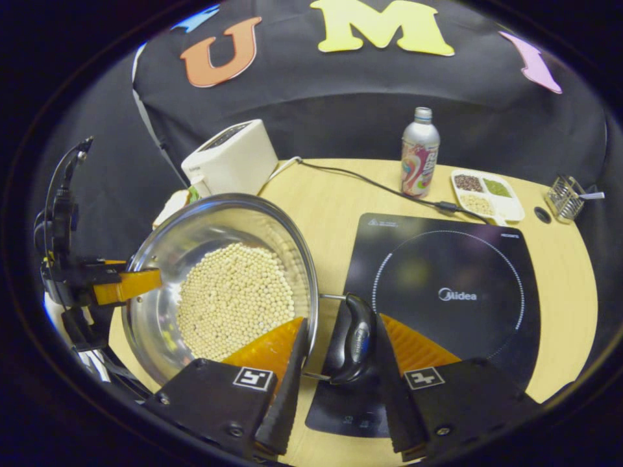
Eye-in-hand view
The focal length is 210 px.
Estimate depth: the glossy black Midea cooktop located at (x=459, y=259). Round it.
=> 22 cm
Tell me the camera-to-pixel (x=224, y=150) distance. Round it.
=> 34 cm
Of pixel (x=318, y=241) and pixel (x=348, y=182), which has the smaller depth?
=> pixel (x=318, y=241)
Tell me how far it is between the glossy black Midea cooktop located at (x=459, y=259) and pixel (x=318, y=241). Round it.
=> 22 cm
